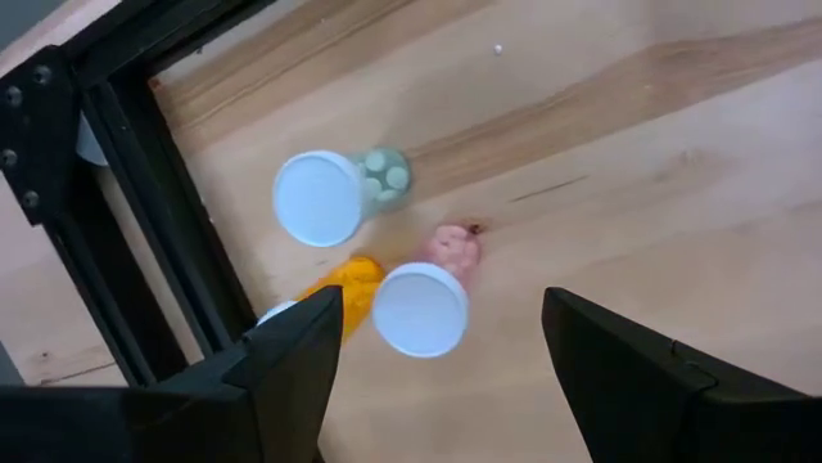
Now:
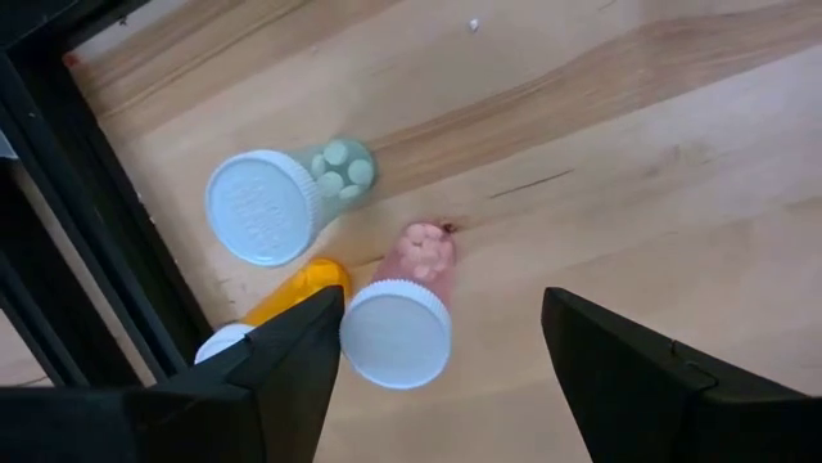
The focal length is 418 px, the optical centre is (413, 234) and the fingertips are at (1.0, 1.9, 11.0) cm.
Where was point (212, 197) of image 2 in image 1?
[279, 188]
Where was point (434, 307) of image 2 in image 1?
[454, 287]
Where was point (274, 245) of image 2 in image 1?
[328, 229]
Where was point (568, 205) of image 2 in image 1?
[583, 208]
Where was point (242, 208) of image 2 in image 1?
[303, 198]
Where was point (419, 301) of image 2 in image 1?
[441, 281]
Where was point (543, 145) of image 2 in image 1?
[561, 154]
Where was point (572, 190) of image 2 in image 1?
[587, 194]
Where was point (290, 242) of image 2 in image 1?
[343, 226]
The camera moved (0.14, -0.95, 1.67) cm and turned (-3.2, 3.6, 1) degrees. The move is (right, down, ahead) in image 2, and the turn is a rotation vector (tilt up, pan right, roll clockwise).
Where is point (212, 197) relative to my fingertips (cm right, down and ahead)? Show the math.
Same point in image 1: (279, 188)
Lens distortion: small
Corrected for the turn = (279, 188) rotated by (3.2, -3.6, -1) degrees = (247, 166)
Disparity in x = 247 − 212 = 35 px
Pixels from centre = 247 − 413 = -166 px
Depth = (focal length × move right − pixels from centre × move ahead) ÷ disparity = (418 × 0.14 − (-166) × 1.67) ÷ 35 = (58.52 − (-277.22)) ÷ 35 = 335.74 ÷ 35 = 9.6 cm
Right of the camera = (x − centre x) × depth ÷ focal length = (212 − 413) × 9.6 ÷ 418 = -4.6 cm
Down from the camera = (y − centre y) × depth ÷ focal length = (197 − 234) × 9.6 ÷ 418 = -0.8 cm
Offset = (right, down, depth) − fingertips = (-4.6, -0.8, 9.6) − (1.0, 1.9, 11.0) = (-5.6, -2.7, -1.4) cm
Between the fingers? no
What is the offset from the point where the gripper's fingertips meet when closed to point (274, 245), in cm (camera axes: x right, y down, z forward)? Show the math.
Same point in image 1: (328, 229)
Lens distortion: small
Corrected for the turn = (328, 229) rotated by (3.2, -3.6, -1) degrees = (300, 207)
Disparity in y = 207 − 245 = -38 px
Pixels from centre = 207 − 234 = -27 px
Depth = (focal length × move down − pixels from centre × move ahead) ÷ disparity = (418 × (-0.95) − (-27) × 1.67) ÷ (-38) = (-397.1 − (-45.09)) ÷ (-38) = -352.01 ÷ (-38) = 9.3 cm
Right of the camera = (x − centre x) × depth ÷ focal length = (274 − 413) × 9.3 ÷ 418 = -3.1 cm
Down from the camera = (y − centre y) × depth ÷ focal length = (245 − 234) × 9.3 ÷ 418 = 0.2 cm
Offset = (right, down, depth) − fingertips = (-3.1, 0.2, 9.3) − (1.0, 1.9, 11.0) = (-4.1, -1.7, -1.7) cm
Between the fingers? no
